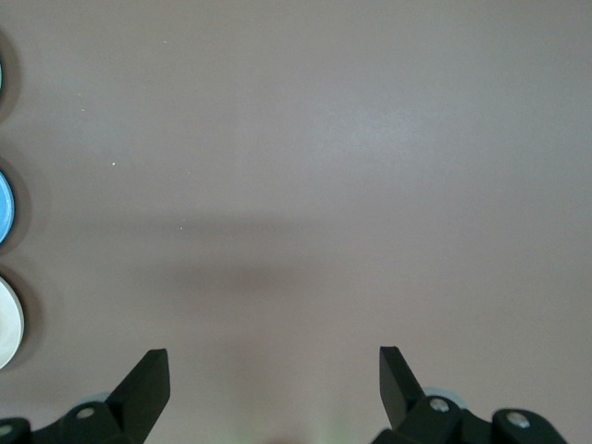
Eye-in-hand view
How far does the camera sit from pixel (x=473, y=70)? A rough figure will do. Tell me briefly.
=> Maybe 565mm.
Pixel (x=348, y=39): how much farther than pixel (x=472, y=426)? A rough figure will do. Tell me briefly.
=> About 465mm further away.
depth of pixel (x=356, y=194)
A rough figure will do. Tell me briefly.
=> It's about 605mm away.
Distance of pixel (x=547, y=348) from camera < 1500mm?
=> Yes.
